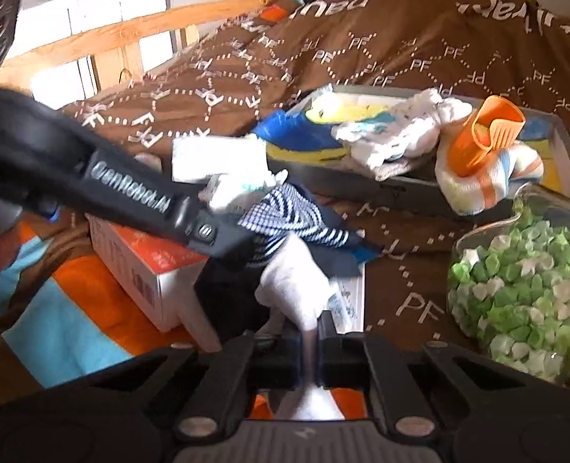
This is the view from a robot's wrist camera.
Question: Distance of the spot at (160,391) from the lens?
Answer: Around 2.6 inches

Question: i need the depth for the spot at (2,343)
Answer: Around 7.7 inches

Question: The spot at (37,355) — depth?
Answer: Around 7.8 inches

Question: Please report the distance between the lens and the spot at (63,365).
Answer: Around 7.9 inches

